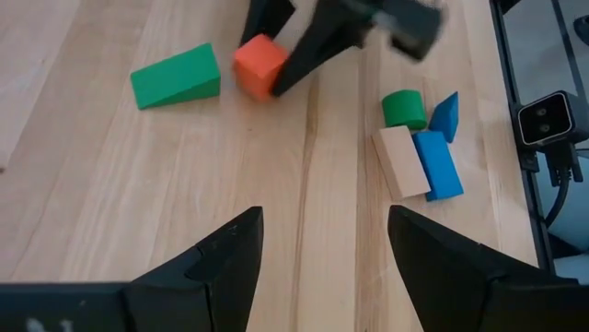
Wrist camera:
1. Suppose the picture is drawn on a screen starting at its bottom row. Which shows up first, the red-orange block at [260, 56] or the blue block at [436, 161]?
the blue block
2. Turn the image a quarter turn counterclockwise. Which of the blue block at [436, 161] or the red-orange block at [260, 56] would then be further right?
the blue block
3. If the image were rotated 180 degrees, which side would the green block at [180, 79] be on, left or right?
right
